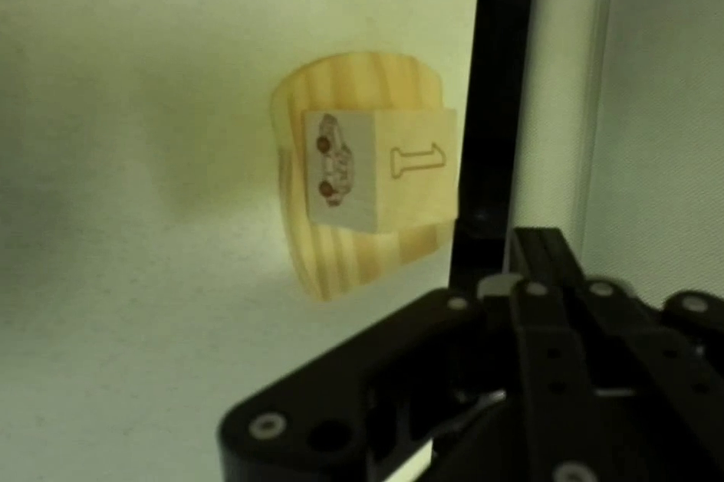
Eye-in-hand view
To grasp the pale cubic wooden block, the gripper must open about 4.2 centimeters.
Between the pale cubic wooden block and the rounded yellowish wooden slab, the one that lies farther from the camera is the rounded yellowish wooden slab.
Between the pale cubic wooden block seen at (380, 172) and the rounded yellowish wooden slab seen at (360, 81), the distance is 4.4 centimeters.
